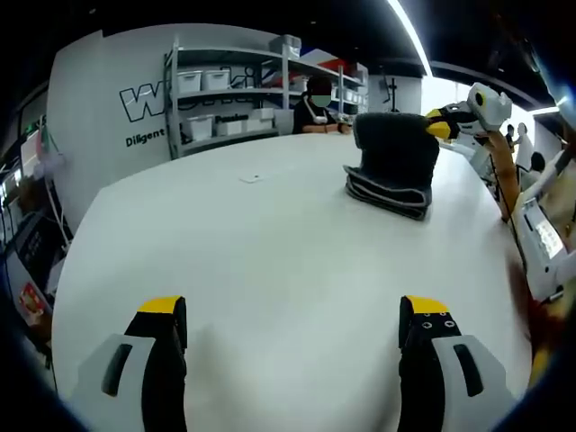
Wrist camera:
- the broad white counter @ (270, 261) distance from viewpoint (mm): 196
- the spot at pixel (317, 125) camera distance (mm): 1430
- measured depth of the spot at pixel (261, 127) (mm): 2277
- farther of the spot at pixel (177, 224) and the spot at pixel (229, 177): spot at pixel (229, 177)
- more remote of the spot at pixel (186, 242) and the spot at pixel (203, 207): spot at pixel (203, 207)
- the spot at pixel (229, 364) depth (from camera) (mm): 99
- distance from the spot at pixel (186, 242) to the broad white counter @ (270, 261) (mm): 119
- d(the spot at pixel (203, 207), the spot at pixel (229, 177)) (mm): 161
